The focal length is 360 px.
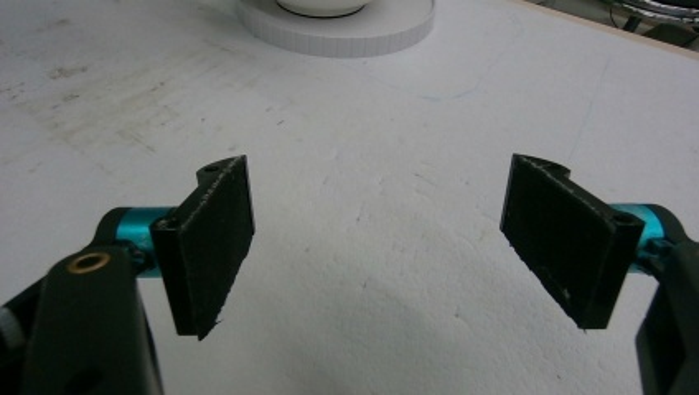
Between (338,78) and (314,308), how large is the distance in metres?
0.160

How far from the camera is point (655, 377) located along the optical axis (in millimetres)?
64

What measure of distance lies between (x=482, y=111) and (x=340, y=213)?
0.122 m

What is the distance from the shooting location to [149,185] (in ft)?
0.561

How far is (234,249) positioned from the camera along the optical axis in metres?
0.097

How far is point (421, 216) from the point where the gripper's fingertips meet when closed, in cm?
6.3

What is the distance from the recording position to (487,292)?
0.479 ft

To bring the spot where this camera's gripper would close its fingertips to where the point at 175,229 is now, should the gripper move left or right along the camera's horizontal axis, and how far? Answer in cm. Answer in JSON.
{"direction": "left", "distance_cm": 4.3}

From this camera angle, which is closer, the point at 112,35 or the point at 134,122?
the point at 134,122

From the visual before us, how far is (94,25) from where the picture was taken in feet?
0.883

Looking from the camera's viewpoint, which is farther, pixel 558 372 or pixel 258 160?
pixel 258 160

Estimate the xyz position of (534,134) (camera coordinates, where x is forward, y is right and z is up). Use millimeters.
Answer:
(215, 112, 38)

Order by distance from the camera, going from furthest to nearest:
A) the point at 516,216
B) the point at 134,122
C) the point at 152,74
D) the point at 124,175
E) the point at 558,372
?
1. the point at 152,74
2. the point at 134,122
3. the point at 124,175
4. the point at 558,372
5. the point at 516,216

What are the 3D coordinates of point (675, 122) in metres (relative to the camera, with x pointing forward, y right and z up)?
(0.230, 0.211, 0.048)

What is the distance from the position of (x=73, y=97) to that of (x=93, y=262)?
196mm

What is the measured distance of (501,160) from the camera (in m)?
0.198

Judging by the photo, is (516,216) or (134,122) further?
(134,122)

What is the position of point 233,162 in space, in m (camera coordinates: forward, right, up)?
(0.101, -0.033, 0.010)

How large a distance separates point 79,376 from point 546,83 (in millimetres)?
290

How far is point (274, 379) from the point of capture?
121 mm

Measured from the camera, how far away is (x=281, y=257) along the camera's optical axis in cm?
15.1

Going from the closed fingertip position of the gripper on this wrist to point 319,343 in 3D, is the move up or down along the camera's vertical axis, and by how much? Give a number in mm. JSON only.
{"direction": "down", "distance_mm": 46}

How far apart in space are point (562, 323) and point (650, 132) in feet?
0.528

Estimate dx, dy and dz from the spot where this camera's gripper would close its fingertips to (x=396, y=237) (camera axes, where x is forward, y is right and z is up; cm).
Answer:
(4.9, 1.2, -1.2)

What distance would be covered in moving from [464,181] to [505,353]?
8.6cm

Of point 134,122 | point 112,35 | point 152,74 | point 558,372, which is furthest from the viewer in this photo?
point 112,35

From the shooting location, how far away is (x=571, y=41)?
0.296 meters
